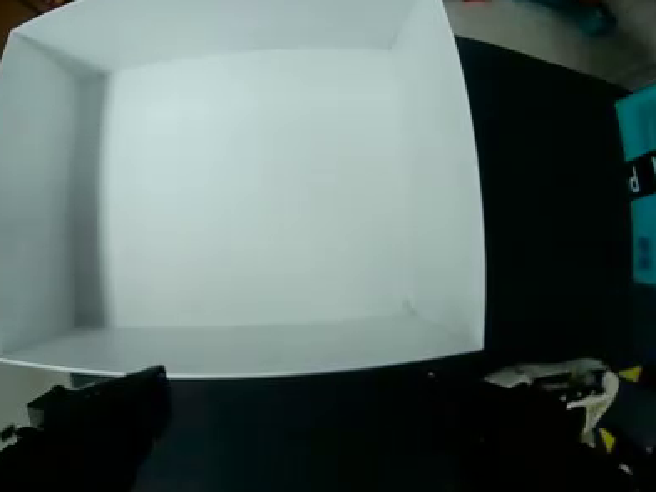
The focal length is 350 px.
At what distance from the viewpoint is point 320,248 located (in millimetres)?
344

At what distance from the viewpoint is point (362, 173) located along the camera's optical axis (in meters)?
0.349

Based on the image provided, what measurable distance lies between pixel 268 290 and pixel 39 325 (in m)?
0.240

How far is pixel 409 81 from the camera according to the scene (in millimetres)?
314

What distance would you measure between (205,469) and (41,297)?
0.263 m

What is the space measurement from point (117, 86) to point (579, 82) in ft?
2.049

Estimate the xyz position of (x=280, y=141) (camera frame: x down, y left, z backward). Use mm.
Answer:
(-105, 46, -341)

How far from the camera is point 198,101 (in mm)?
332

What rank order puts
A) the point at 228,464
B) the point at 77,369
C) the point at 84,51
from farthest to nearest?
the point at 228,464
the point at 84,51
the point at 77,369

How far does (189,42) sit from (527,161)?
1.323 feet

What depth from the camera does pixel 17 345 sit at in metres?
0.217

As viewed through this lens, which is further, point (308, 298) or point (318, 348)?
point (308, 298)

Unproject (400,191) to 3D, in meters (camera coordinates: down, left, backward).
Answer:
(-0.055, -0.074, -0.353)

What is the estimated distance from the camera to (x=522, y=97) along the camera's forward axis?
374 millimetres

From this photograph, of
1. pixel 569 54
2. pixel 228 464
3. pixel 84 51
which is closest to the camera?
pixel 84 51

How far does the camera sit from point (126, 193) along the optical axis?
32.4cm

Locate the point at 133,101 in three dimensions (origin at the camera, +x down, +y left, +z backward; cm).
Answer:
(-16.3, 21.2, -32.4)

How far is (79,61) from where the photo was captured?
27.6 cm

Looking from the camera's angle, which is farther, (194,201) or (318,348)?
(194,201)

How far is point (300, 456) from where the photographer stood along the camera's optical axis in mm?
342

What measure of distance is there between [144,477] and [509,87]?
2.177 ft

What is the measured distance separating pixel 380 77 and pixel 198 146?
0.207m

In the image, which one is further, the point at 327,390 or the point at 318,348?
the point at 327,390
